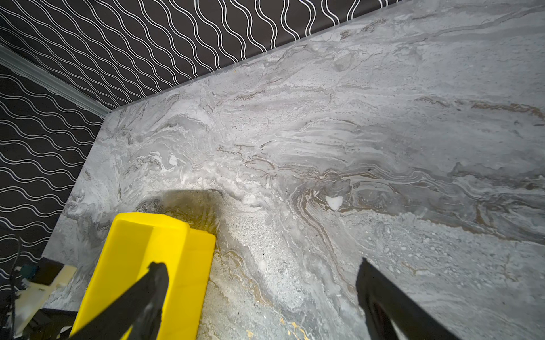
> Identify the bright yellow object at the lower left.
A plastic bin
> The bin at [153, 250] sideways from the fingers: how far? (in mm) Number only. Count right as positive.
-204
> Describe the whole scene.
A mostly bare grey surface with marble-like swirls fills much of the view, bordered at the top and left by dark material with pale lines. A bright yellow plastic container stands at the lower left, near some partly visible objects at the edge. Two dark, blurred gripper fingers reach in from the bottom.
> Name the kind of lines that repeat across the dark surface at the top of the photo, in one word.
Wavy
